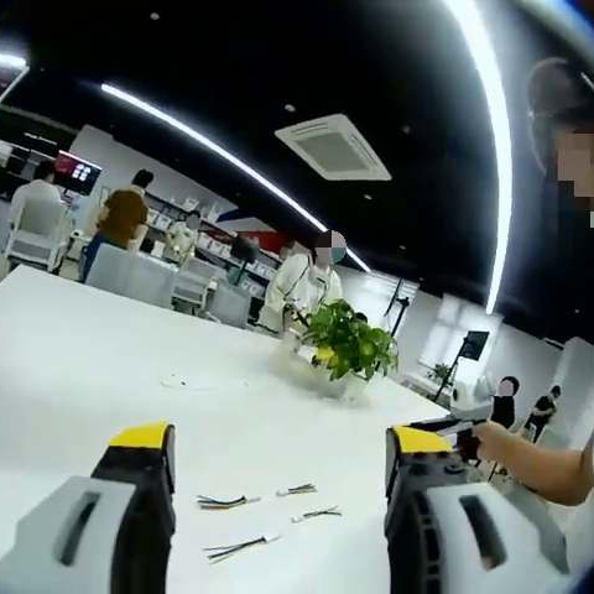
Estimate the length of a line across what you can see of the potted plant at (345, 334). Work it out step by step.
Physical span ≈ 31.0 cm
Endpoints: (332, 303), (365, 380)
Apparent span = √((365 - 332)² + (380 - 303)²) = 84 px
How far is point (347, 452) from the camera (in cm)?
51.1
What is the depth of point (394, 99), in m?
1.466
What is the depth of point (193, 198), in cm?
515.8
